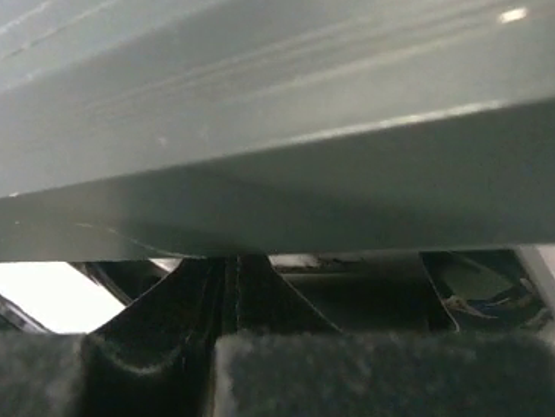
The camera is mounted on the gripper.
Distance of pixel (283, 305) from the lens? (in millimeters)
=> About 91 millimeters.
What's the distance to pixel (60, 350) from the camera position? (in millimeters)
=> I'd estimate 34 millimeters.
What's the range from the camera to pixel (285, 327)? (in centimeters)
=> Around 8 centimeters.
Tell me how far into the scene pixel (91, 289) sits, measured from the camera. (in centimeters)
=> 25 centimeters, roughly.
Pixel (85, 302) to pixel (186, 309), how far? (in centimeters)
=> It's about 18 centimeters.
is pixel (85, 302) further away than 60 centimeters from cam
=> Nope.
